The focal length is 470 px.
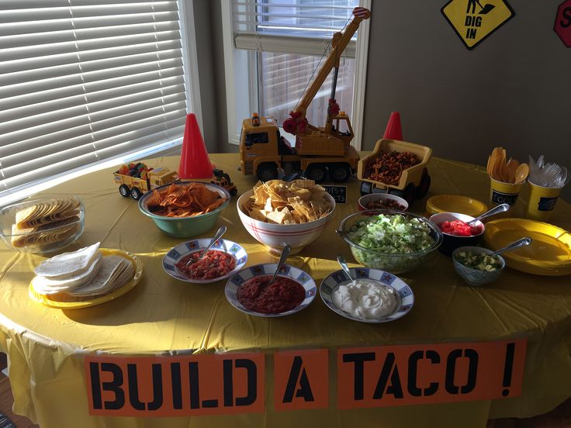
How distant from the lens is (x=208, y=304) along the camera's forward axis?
118 cm

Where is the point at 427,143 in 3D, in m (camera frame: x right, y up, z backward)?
(0.80, 0.40, -2.65)

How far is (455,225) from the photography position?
1.42 meters

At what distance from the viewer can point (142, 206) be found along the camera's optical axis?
1481mm

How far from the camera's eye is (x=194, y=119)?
1.80m

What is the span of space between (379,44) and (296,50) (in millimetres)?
537

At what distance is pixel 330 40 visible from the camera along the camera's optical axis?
270cm

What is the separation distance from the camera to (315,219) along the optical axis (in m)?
1.32

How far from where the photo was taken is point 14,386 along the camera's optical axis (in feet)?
3.97

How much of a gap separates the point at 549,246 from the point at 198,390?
110 centimetres

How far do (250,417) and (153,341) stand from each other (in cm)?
29

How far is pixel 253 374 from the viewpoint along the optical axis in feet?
3.44

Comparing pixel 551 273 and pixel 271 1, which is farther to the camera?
pixel 271 1

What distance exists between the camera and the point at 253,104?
10.9 ft

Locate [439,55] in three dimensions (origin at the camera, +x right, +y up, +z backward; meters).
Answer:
(0.80, 0.82, -2.43)

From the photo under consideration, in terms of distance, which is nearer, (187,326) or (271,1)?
(187,326)

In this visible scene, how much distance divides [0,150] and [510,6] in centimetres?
255

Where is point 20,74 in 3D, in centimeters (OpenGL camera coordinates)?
(-131, 69, -231)

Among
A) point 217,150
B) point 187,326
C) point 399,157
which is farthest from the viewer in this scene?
point 217,150

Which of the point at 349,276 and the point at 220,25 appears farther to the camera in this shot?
the point at 220,25

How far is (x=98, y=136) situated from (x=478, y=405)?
2.44 meters

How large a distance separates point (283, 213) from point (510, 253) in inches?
25.3

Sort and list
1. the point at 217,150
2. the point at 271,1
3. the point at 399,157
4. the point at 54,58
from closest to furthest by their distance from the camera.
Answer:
the point at 399,157, the point at 54,58, the point at 271,1, the point at 217,150
